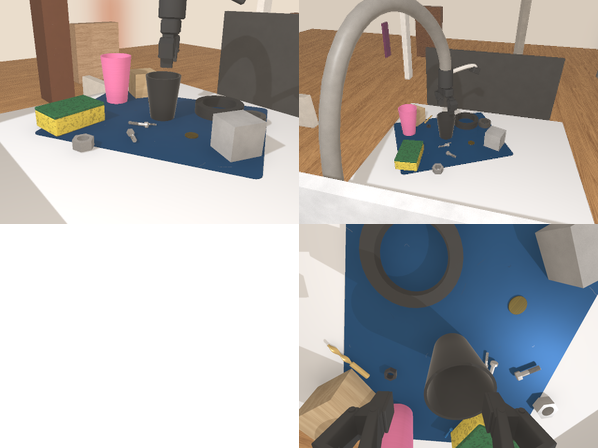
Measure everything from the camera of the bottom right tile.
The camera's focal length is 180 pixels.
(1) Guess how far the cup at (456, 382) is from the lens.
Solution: around 23.9 centimetres
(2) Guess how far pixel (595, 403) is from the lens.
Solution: around 33.8 centimetres
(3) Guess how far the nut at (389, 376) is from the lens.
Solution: around 26.9 centimetres
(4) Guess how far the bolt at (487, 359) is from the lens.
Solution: around 27.0 centimetres
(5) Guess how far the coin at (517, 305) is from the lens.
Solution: around 24.2 centimetres
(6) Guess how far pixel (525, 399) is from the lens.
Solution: around 31.7 centimetres
